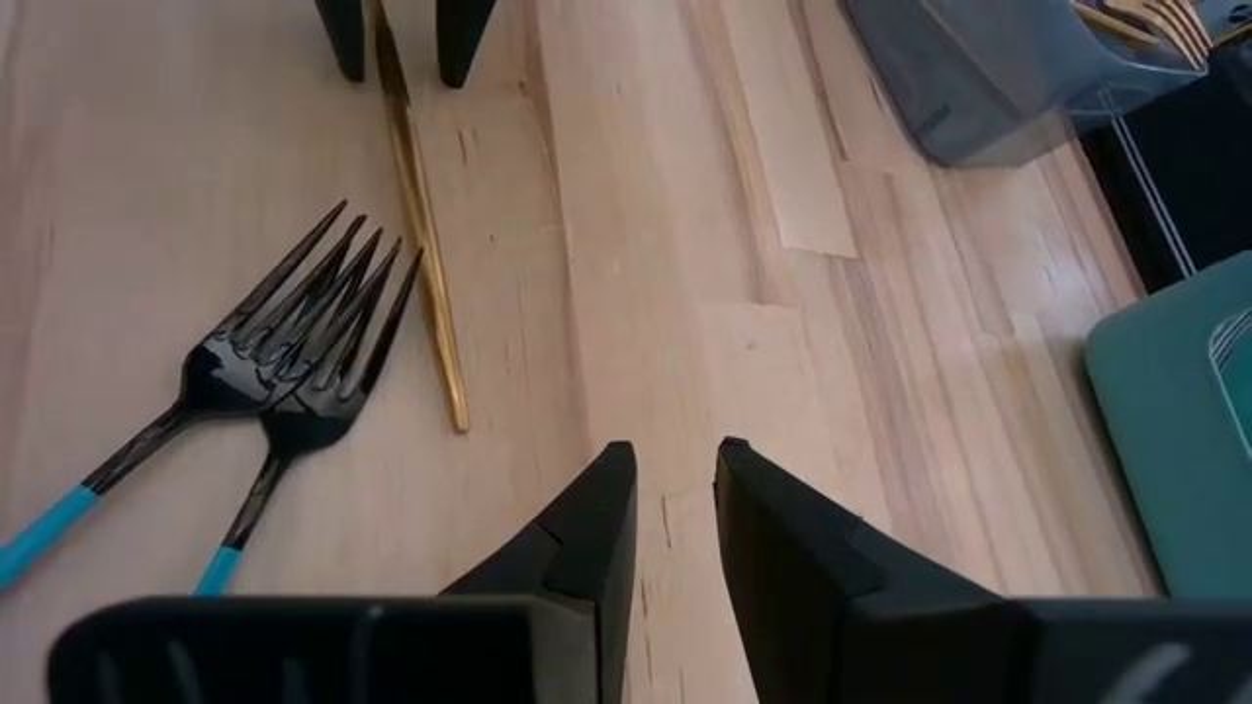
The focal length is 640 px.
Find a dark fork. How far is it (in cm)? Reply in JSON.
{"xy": [306, 421], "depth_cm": 14.6}
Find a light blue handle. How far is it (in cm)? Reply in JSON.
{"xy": [36, 538], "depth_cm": 11.6}
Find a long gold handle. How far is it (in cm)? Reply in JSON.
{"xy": [405, 147], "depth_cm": 18.7}
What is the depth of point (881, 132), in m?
0.310
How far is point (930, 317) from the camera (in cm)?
27.5
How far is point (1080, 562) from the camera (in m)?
0.262
